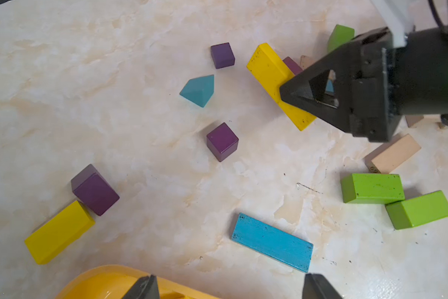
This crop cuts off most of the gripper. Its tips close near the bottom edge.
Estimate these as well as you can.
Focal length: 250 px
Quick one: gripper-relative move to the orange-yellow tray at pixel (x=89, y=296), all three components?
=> 13.1 cm left; 13.5 cm down; 9.0 cm forward.
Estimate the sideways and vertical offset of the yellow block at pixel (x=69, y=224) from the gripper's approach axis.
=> 17.1 cm left; 10.2 cm down.
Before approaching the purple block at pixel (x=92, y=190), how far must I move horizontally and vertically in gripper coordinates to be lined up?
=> 15.1 cm left; 7.6 cm down.
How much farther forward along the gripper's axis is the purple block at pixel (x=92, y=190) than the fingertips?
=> 16.7 cm.
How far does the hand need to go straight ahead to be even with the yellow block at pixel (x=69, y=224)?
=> 14.4 cm.
